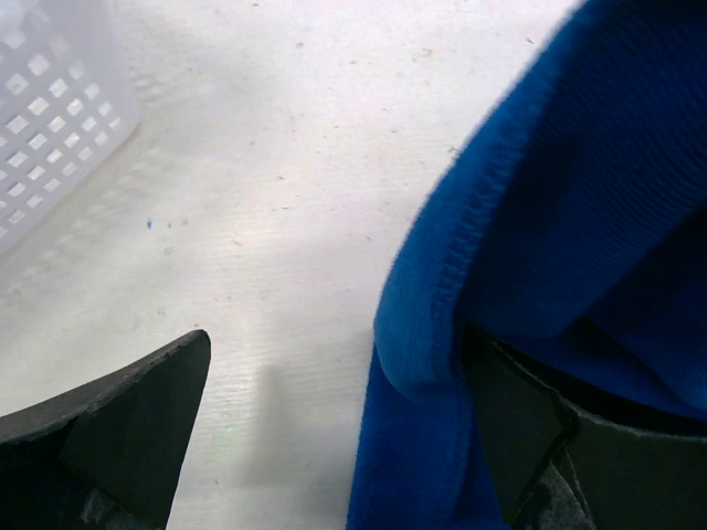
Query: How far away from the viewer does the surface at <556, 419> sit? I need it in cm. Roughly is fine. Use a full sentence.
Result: The distance from the camera to the surface at <556, 419> is 8 centimetres.
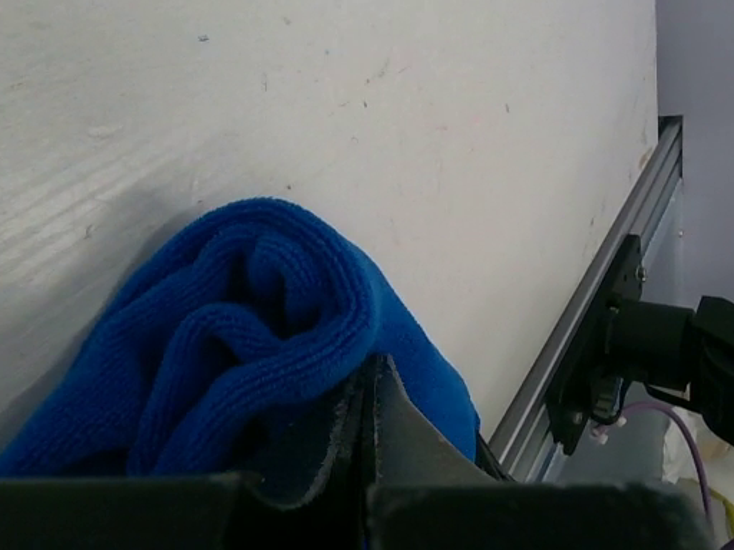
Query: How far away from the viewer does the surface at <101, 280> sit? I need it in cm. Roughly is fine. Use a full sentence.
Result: The distance from the camera to the surface at <101, 280> is 13 centimetres.
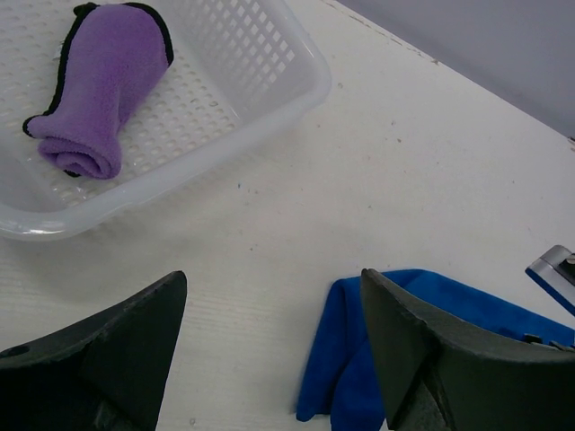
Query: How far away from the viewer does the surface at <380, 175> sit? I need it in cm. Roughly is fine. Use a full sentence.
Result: The distance from the camera to the surface at <380, 175> is 43 centimetres.
